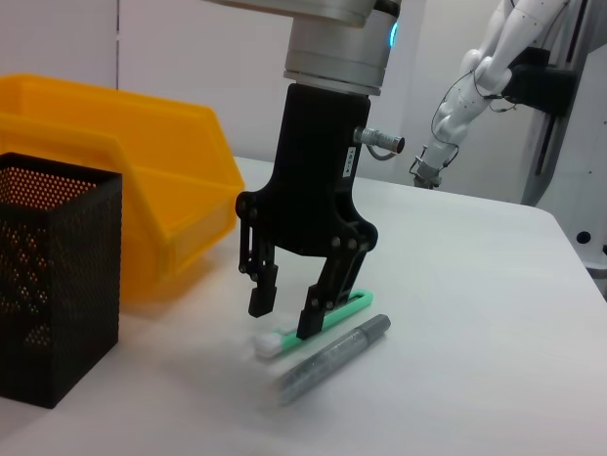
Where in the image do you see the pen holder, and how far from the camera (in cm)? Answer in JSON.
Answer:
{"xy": [49, 278], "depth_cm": 28.0}

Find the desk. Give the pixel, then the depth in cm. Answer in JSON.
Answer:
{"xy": [479, 289], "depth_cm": 50.9}

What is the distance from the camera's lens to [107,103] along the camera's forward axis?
0.50 meters

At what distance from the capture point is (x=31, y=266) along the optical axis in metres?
0.28

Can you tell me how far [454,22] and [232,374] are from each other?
2.22m

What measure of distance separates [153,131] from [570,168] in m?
1.75

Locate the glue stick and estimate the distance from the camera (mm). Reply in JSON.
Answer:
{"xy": [334, 359], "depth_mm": 363}

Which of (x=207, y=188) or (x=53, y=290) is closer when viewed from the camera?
(x=53, y=290)

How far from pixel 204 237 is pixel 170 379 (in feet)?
0.42

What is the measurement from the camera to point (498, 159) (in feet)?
7.64

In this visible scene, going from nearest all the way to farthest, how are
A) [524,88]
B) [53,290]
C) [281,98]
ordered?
[53,290]
[281,98]
[524,88]

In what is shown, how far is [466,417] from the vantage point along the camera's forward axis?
1.129 ft

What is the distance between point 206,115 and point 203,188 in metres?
0.06

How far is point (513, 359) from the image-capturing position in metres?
0.41

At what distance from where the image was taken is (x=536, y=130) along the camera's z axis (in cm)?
198.9

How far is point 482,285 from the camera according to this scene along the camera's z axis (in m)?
0.52

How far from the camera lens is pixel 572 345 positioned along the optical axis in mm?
438

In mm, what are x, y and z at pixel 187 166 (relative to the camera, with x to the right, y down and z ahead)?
(-97, -51, 497)

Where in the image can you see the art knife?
[337, 311]

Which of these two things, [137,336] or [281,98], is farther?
[281,98]

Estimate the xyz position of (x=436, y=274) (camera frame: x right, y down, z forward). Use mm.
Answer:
(117, 41, 527)
